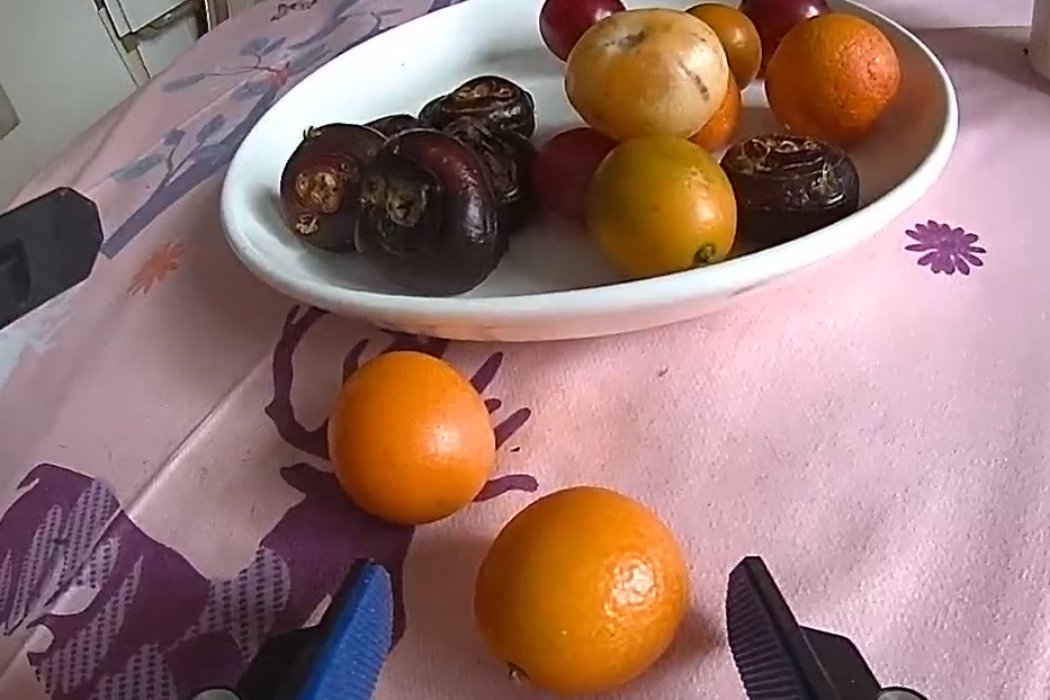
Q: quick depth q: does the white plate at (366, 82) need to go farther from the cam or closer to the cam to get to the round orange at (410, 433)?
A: closer
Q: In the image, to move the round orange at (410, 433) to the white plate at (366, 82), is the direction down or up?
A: up
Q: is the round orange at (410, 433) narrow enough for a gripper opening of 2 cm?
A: nope
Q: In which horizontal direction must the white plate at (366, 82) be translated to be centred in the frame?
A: right
